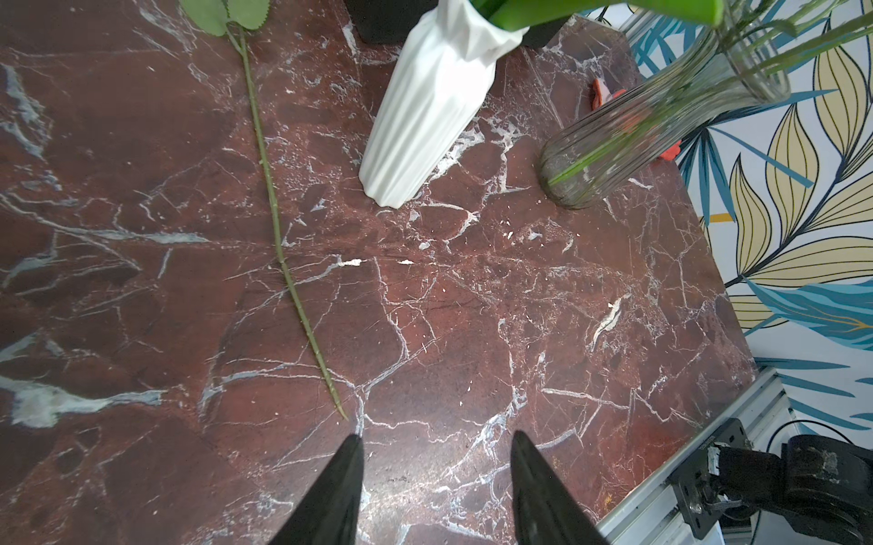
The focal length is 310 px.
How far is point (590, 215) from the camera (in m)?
0.457
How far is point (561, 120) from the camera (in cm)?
48.6
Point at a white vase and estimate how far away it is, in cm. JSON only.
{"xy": [456, 46], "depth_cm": 16.6}
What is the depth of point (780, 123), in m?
0.547
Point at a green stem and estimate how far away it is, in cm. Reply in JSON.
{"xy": [241, 46], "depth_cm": 28.3}
